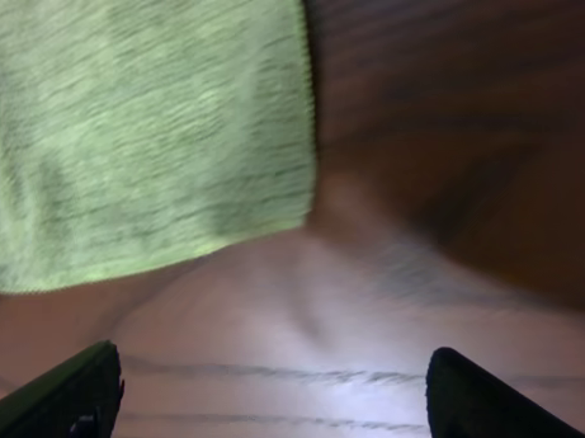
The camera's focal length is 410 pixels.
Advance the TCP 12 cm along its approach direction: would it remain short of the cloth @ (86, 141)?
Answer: No
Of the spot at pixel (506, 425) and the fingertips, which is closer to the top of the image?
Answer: The fingertips
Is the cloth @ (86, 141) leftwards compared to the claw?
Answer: Yes
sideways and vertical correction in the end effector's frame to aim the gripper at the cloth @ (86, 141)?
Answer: 7.4 cm to the left and 3.4 cm up
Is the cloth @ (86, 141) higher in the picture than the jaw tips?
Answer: Yes
